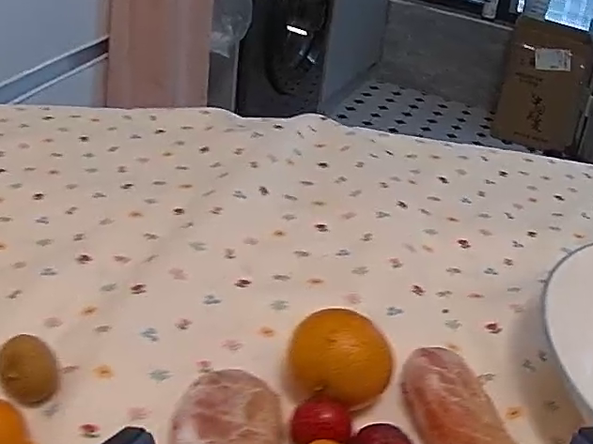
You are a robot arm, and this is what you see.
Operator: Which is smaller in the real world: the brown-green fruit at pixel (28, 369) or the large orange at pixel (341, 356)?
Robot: the brown-green fruit
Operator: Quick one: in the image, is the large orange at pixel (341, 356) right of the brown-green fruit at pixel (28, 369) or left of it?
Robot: right
